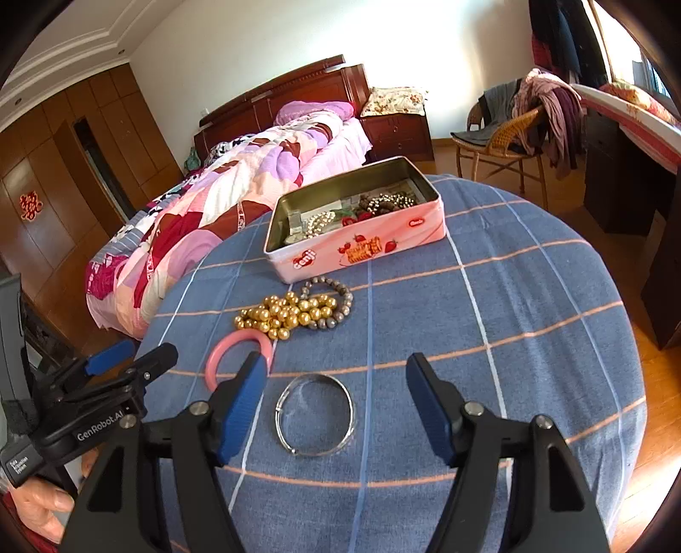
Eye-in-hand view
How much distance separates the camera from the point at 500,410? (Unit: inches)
5.0

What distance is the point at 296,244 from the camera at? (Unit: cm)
26.2

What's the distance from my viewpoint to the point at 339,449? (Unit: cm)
15.2

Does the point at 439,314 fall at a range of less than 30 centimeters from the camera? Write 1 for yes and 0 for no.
1

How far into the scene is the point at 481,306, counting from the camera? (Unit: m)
0.191

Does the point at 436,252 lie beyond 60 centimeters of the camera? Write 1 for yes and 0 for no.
0

